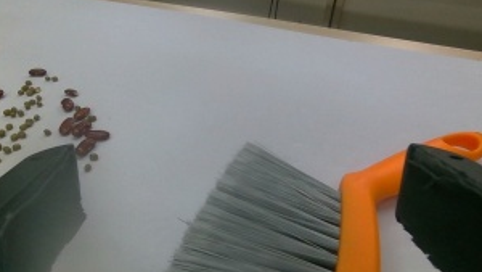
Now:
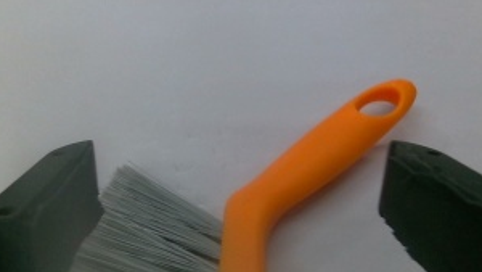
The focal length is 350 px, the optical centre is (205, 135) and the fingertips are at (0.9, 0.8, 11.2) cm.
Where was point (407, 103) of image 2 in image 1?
out of view
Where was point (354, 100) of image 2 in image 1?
[442, 137]
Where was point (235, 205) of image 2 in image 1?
[349, 180]
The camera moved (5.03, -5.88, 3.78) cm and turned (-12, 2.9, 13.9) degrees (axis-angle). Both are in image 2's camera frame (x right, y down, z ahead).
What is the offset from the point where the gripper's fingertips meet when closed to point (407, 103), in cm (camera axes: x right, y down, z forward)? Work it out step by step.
In image 1: out of view, so can't triangulate
Depth ~ 16.5 cm
Right of the camera = (x - centre x) * depth / focal length = (407 - 205) * 16.5 / 350 = 9.5 cm
Down from the camera = (y - centre y) * depth / focal length = (103 - 135) * 16.5 / 350 = -1.5 cm
From the fingertips = (right, down, depth) - fingertips = (9.5, -1.5, 16.5) - (0.9, 0.8, 11.2) = (8.6, -2.3, 5.3) cm
If I closed now, would that point be between the fingertips? no
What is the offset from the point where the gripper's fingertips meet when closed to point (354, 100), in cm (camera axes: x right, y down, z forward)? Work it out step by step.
In image 1: (442, 137)
Lens distortion: small
Without the rotation = (442, 137) rotated by (12, -2.9, -13.9) degrees = (410, 9)
Disparity in y = 9 - 100 = -91 px
Pixels from centre = 9 - 135 = -126 px
Depth = (focal length * move down - pixels from centre * move ahead) / disparity = (350 * (-5.88) - (-126) * 3.78) / (-91) = (-2058 - (-476.28)) / (-91) = -1581.72 / (-91) = 17.4 cm
Right of the camera = (x - centre x) * depth / focal length = (354 - 205) * 17.4 / 350 = 7.4 cm
Down from the camera = (y - centre y) * depth / focal length = (100 - 135) * 17.4 / 350 = -1.7 cm
From the fingertips = (right, down, depth) - fingertips = (7.4, -1.7, 17.4) - (0.9, 0.8, 11.2) = (6.5, -2.5, 6.2) cm
If I closed now, would that point be between the fingertips? no
